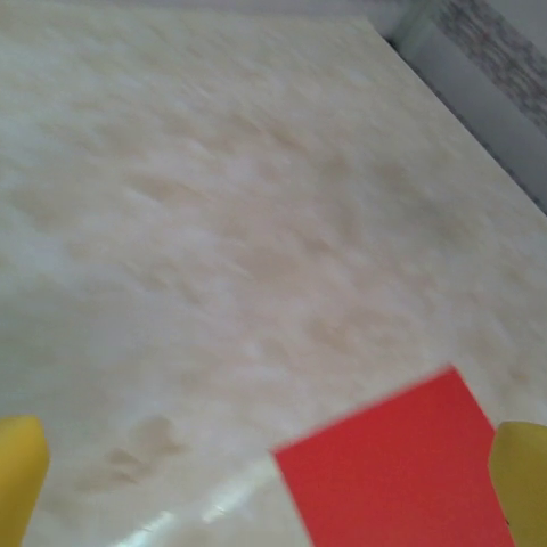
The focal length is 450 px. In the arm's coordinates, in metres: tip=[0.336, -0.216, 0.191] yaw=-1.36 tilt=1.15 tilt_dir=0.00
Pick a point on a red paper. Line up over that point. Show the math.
Red paper: pixel (394, 475)
Going straight down, the gripper lands at: (115, 537)
Offset right in the picture ≈ 0.176 m
Offset up in the picture ≈ 0.046 m
Picture right, in the arm's axes = (cos(yaw), sin(yaw)) = (cos(-1.36), sin(-1.36)) = (0.209, -0.978)
Picture up, in the arm's axes = (-sin(yaw), cos(yaw)) = (0.978, 0.209)
Move = offset right × picture right + offset up × picture up = 0.176 × (0.209, -0.978) + 0.046 × (0.978, 0.209) = (0.082, -0.163) m
Target = tip + move = (0.336, -0.216) + (0.082, -0.163) = (0.418, -0.379) m
Length of the move = √(0.082² + (-0.163)²) = 0.182 m
Lined up to begin with (within 0.02 m)? 0.182 ≥ 0.02, so no
